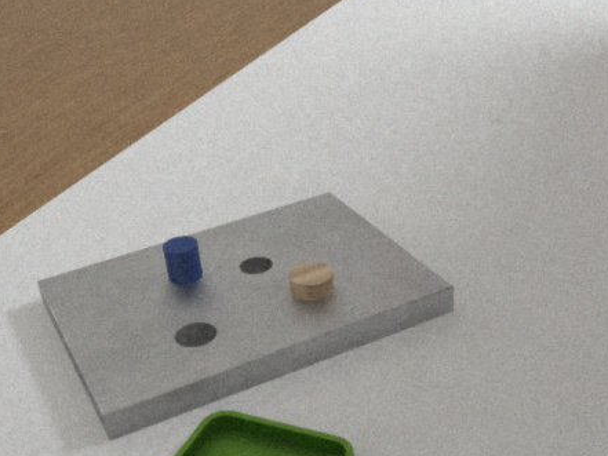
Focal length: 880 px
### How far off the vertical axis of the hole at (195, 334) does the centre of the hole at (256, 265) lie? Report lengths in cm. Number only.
7.0

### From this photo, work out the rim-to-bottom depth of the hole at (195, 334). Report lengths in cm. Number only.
0.9

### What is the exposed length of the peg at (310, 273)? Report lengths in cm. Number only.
0.9

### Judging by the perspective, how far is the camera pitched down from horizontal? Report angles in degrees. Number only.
28

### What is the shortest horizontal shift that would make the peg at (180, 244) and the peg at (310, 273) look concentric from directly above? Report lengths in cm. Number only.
7.5

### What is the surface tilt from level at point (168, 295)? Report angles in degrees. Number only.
0

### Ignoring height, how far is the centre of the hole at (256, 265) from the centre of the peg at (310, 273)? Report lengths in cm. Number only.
4.3

